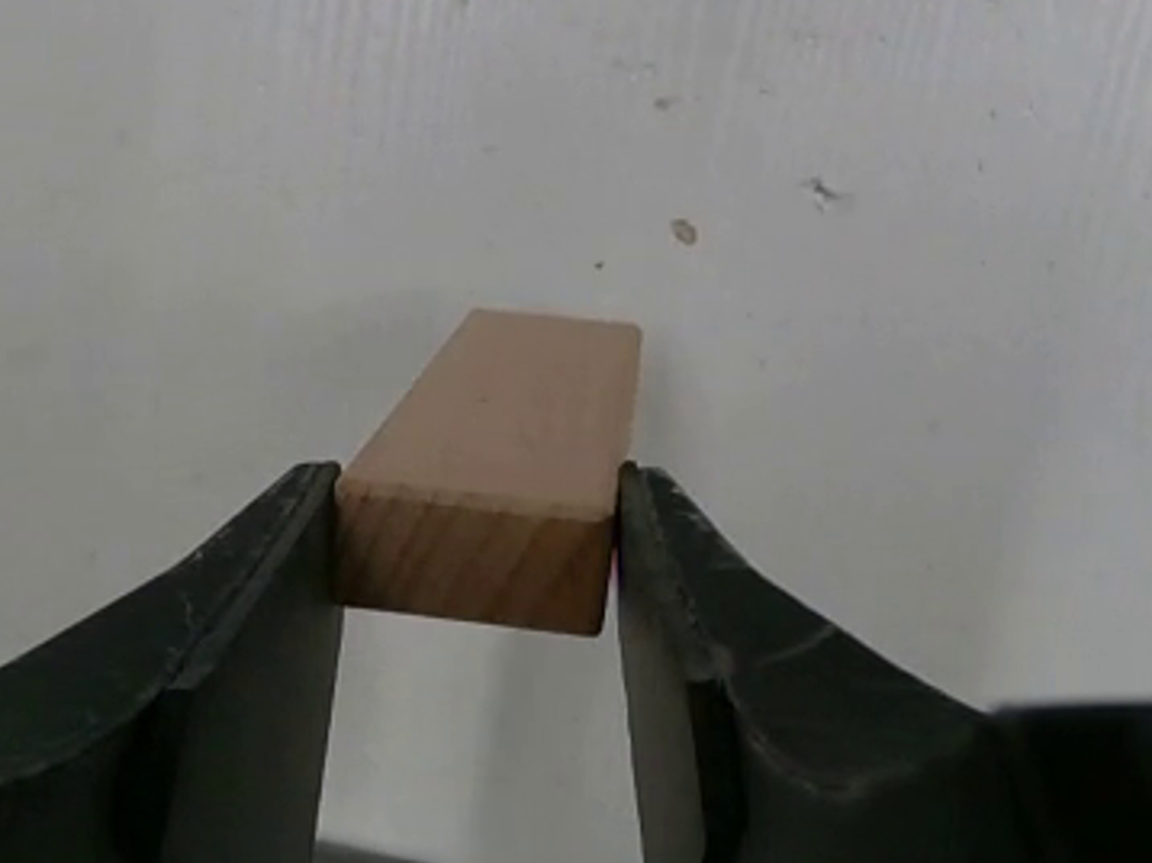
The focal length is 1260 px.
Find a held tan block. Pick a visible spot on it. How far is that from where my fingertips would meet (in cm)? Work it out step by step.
Where the fingertips would meet: pixel (474, 493), depth ≈ 14.9 cm
Held tan block: pixel (493, 465), depth ≈ 14.2 cm
Forward = object depth − fingertip depth = 14.2 − 14.9 = -0.7 cm
Right of the fingertips ≈ 0.2 cm
Down from the fingertips ≈ -0.4 cm
Straight-line distance = √(forward² + right² + down²) = √((-0.7)² + 0.2² + (-0.4)²) = 0.8 cm
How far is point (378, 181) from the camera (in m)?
0.244
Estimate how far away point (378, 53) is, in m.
0.239
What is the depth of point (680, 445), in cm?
25.1
